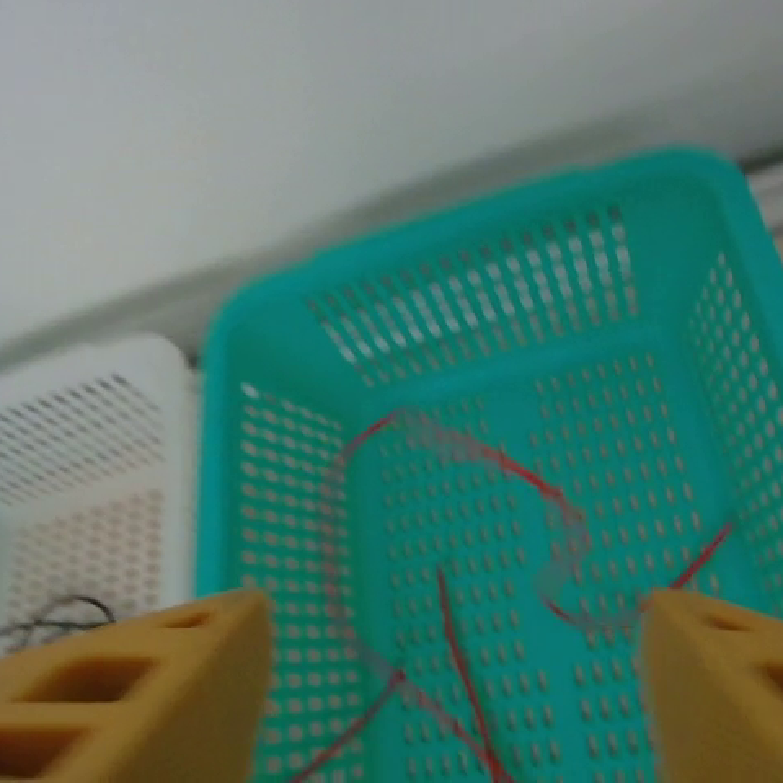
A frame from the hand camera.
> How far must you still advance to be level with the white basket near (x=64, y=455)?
roughly 27.2 centimetres
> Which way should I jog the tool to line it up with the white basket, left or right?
left
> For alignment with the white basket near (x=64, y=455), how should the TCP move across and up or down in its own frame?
left: 25.3 centimetres, down: 14.9 centimetres
